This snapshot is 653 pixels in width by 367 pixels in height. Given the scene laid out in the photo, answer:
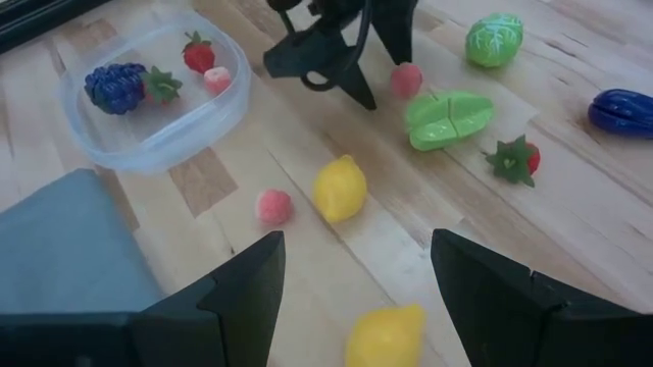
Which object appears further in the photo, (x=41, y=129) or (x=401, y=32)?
(x=41, y=129)

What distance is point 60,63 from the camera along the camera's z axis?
42.2 centimetres

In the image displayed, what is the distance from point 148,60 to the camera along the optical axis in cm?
40.1

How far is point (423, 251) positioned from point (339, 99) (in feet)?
0.567

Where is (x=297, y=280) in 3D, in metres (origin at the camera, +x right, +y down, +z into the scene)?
(-0.024, 0.074, 0.257)

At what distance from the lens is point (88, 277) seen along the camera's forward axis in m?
0.262

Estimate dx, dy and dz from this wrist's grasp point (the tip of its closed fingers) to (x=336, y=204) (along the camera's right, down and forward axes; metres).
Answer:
(-0.005, -0.004, 0.139)

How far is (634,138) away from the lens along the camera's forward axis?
280mm

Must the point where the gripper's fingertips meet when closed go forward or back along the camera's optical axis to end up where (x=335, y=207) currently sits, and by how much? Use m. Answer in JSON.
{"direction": "forward", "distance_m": 0.139}

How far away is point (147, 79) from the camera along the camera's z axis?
0.329 meters

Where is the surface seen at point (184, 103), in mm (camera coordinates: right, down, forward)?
(-155, -88, 356)

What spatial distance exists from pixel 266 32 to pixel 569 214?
36.8 cm

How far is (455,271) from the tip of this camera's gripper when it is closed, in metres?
0.031

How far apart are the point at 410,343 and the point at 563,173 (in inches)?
7.62

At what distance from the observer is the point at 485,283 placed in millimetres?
75

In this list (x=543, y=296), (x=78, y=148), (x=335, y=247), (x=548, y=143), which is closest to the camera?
(x=543, y=296)

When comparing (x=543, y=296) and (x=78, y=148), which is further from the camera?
(x=78, y=148)

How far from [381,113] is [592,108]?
0.588 feet

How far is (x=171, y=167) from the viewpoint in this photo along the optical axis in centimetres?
32.2

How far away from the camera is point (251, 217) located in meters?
0.287

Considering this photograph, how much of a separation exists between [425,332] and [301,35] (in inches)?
9.09

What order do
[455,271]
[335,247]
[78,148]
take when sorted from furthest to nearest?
[78,148], [335,247], [455,271]

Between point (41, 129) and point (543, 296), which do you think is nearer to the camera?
point (543, 296)

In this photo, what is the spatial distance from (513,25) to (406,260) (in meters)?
0.239

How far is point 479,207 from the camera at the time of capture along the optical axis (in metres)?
0.268

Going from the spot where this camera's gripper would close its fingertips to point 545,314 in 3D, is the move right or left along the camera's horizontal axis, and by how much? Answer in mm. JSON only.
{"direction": "right", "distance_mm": 27}

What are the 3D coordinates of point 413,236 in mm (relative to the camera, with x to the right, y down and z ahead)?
(68, 40, 263)
